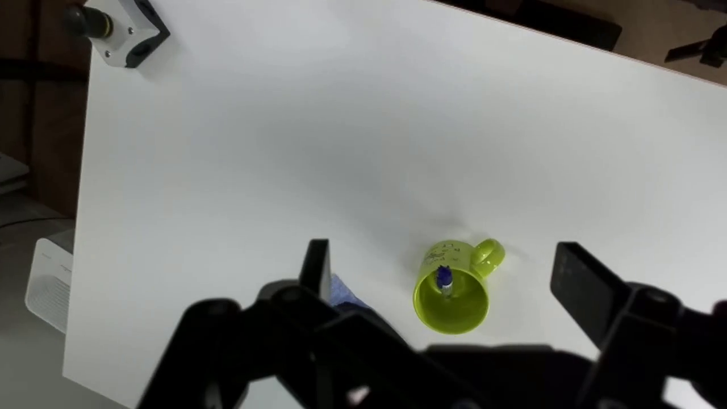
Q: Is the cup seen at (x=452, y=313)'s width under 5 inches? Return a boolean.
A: true
